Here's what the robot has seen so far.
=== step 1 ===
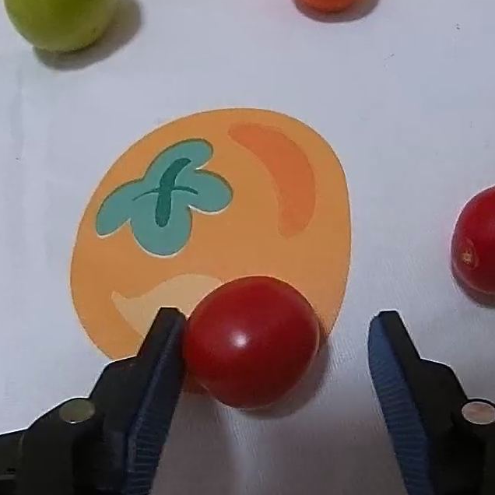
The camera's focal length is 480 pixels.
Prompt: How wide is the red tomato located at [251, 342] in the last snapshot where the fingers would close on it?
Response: around 3.1 centimetres

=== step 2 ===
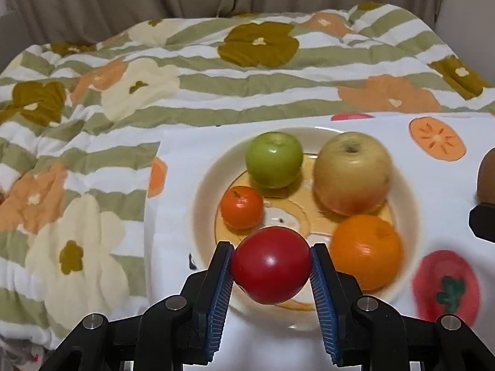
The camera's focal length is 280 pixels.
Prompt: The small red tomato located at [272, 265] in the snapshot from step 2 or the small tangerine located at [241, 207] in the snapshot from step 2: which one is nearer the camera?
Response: the small red tomato

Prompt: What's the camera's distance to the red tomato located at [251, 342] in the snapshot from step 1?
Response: around 10.3 centimetres

